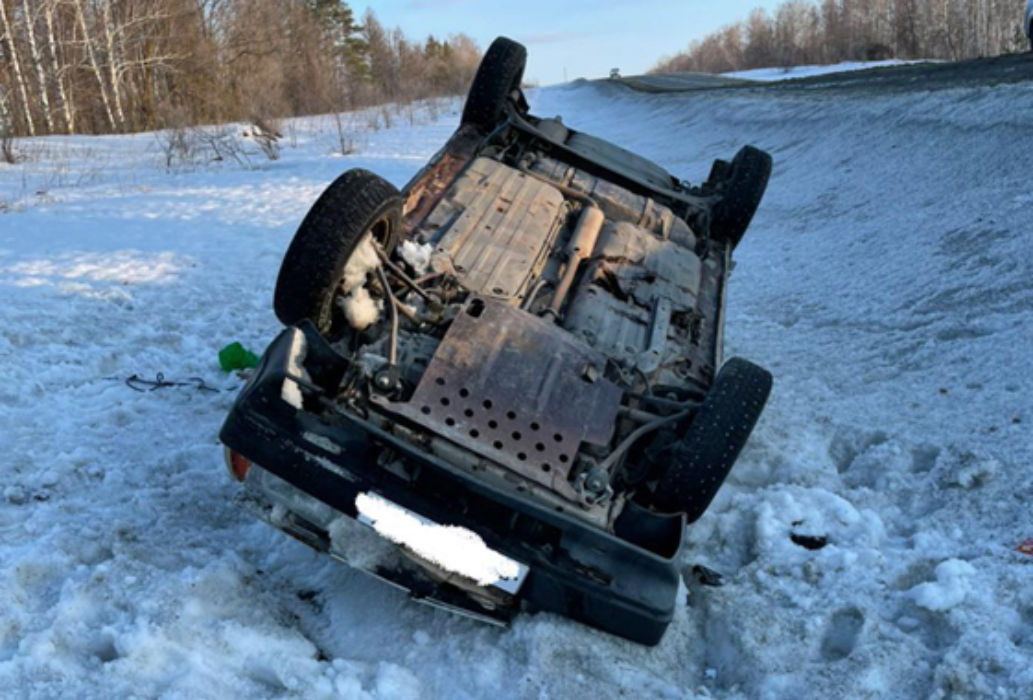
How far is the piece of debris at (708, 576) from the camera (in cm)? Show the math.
Edge pixels: (691, 569), (723, 585)
Physical size: about 14.1 cm
Apparent size = sqrt((723 - 691)^2 + (585 - 569)^2) = 36 px
Focal length: about 780 px
Depth = focal length * physical size / apparent size = 780 * 14.1 / 36 = 305.5 cm
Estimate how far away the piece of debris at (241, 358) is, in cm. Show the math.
Edge pixels: (217, 356), (258, 356)
Physical size: about 24.3 cm
Apparent size = 258 - 217 = 41 px
Depth = focal length * physical size / apparent size = 780 * 24.3 / 41 = 462.3 cm
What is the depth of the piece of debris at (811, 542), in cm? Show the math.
Edge pixels: (789, 538), (828, 542)
Physical size: about 16.1 cm
Apparent size = sqrt((828 - 789)^2 + (542 - 538)^2) = 39 px
Depth = focal length * physical size / apparent size = 780 * 16.1 / 39 = 322.0 cm
